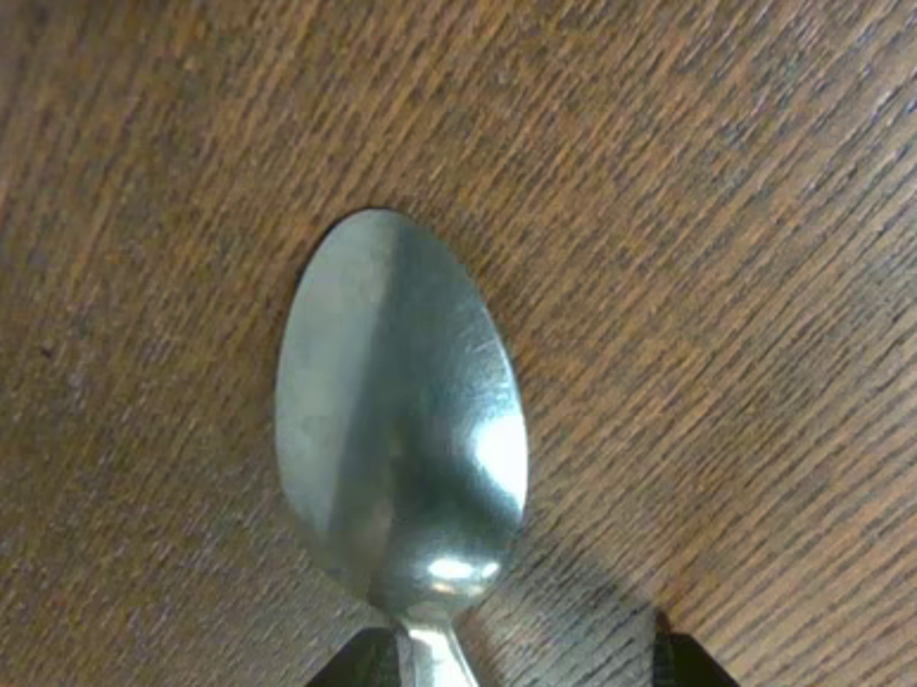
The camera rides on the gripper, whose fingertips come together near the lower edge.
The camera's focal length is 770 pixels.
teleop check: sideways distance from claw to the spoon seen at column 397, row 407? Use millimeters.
Left by 13 mm.

